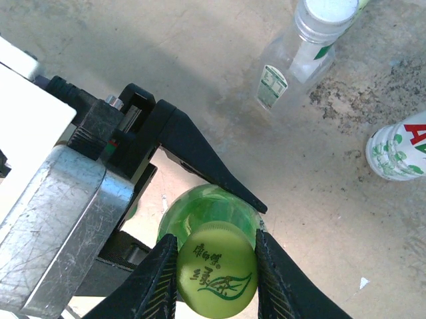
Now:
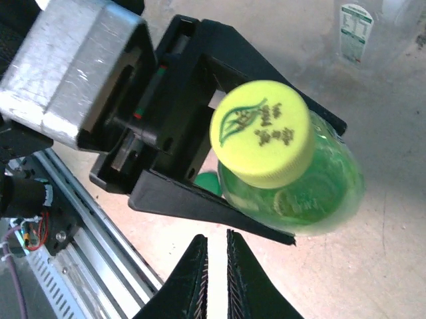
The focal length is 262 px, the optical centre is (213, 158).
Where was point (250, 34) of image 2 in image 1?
[177, 49]
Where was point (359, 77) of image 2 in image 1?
[267, 117]
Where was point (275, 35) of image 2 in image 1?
[202, 58]
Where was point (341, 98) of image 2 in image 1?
[251, 132]
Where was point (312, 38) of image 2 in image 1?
[234, 70]
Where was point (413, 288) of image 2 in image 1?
hidden
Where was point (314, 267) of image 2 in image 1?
hidden
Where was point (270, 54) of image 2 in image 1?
[195, 76]
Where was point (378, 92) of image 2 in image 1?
[280, 133]
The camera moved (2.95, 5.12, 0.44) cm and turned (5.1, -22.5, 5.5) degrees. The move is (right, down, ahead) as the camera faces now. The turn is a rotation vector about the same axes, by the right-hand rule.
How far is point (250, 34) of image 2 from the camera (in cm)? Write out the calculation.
Same point in image 1: (177, 49)
Lens distortion: small
With the camera's turn undone = (177, 49) rotated by (-5.1, 22.5, -5.5) degrees = (272, 73)
Parallax in y = 73 - 34 = 39 px
Pixels from centre = 73 - 158 = -85 px
Depth = (focal length * move down - pixels from centre * move ahead) / parallax = (262 * 5.12 - (-85) * 0.44) / 39 = (1341.44 - (-37.4)) / 39 = 1378.84 / 39 = 35.4 cm
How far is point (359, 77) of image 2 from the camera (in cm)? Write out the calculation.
Same point in image 1: (267, 117)
Lens distortion: small
With the camera's turn undone = (267, 117) rotated by (-5.1, 22.5, -5.5) degrees = (385, 124)
Parallax in y = 124 - 77 = 47 px
Pixels from centre = 124 - 158 = -34 px
Depth = (focal length * move down - pixels from centre * move ahead) / parallax = (262 * 5.12 - (-34) * 0.44) / 47 = (1341.44 - (-14.96)) / 47 = 1356.4 / 47 = 28.9 cm
